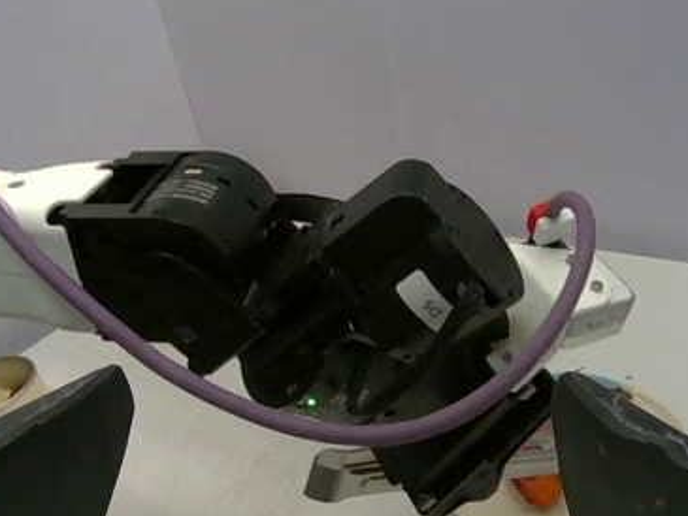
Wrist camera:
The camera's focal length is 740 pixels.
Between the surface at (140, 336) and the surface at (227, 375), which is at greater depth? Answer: The surface at (227, 375)
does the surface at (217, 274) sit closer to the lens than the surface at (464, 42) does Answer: Yes
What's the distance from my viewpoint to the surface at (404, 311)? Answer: 28.7 cm
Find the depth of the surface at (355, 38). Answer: 96.6 cm
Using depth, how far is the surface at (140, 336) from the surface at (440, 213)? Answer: 12.9 cm
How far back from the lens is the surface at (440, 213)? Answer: 27.5 cm
